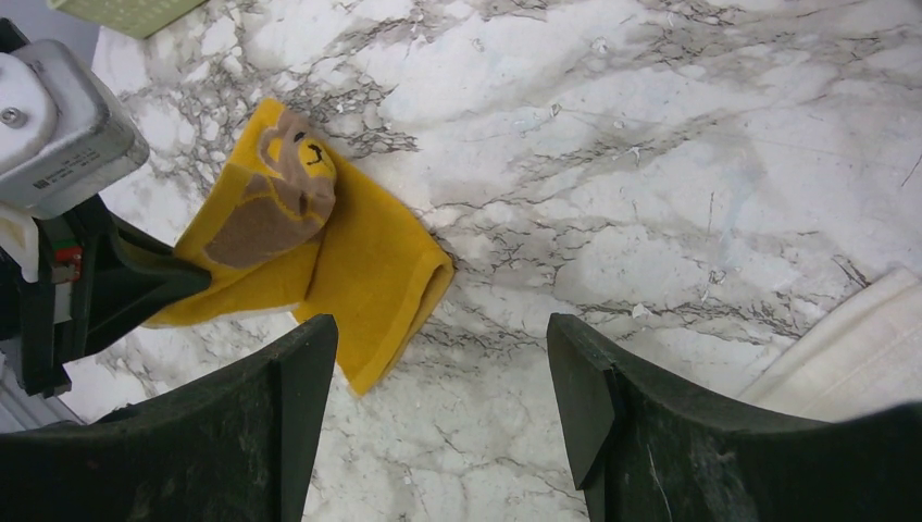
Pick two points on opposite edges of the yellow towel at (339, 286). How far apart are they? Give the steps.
Real span ~ 15.1 cm
Edge pixels: (203, 206), (415, 331)
Apparent span = sqrt((415 - 203)**2 + (331 - 206)**2) = 246 px
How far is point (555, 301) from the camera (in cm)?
28.5
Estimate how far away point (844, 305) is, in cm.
21.5
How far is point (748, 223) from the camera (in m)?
0.239
